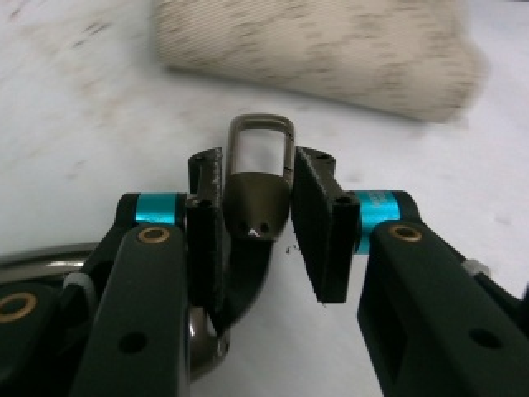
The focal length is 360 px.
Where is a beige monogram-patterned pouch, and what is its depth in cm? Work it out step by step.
Location: (379, 53)
Edge pixels: (162, 61), (480, 61)
Size in the image = 480 − 162 = 318 px
True size ≈ 10.4 cm
Distance from the camera = focal length × true size ÷ size in the image = 360 × 10.4 ÷ 318 = 11.8 cm
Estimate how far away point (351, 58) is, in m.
0.113
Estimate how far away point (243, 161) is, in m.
0.116
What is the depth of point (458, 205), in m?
0.128
